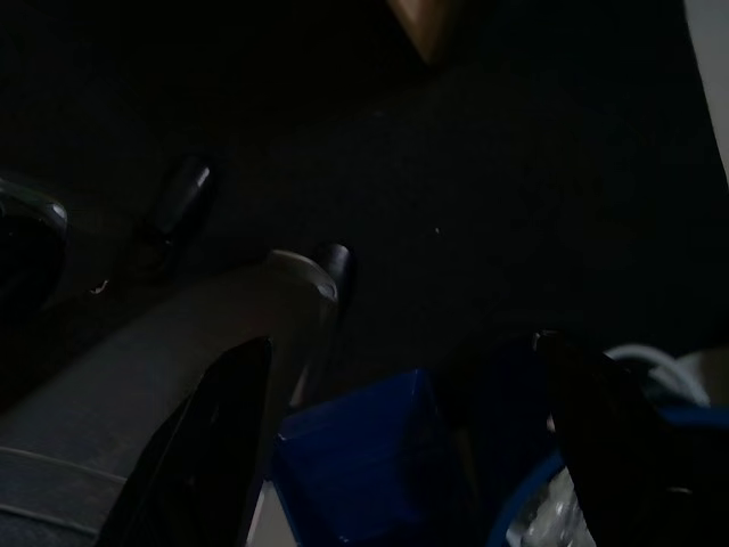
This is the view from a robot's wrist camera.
<question>Does the point at [463, 214] fall at a range of less than 500 millimeters from the camera?</question>
<answer>No.</answer>
<question>Estimate the camera's range to the point at [9, 129].</question>
<answer>~609 millimeters.</answer>
<question>What's the length of the vector from the point at [645, 106] to the point at [9, 129]?</question>
<answer>~820 millimeters.</answer>
<question>Could you work out the distance between the point at [8, 152] and the point at [353, 329]?</question>
<answer>~519 millimeters.</answer>
<question>At what distance from the camera does the point at [645, 106] appear?</question>
<answer>~572 millimeters.</answer>
